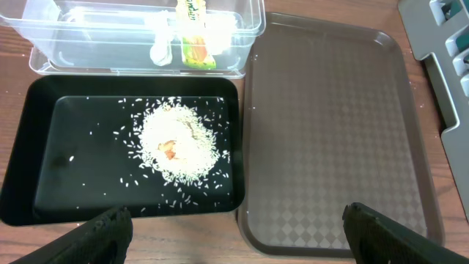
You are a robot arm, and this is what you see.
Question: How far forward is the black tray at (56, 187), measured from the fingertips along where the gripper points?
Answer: about 0.165 metres

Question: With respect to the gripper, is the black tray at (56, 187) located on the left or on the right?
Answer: left

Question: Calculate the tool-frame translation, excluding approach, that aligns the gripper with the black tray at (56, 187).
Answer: left: 0.228 metres; down: 0.121 metres

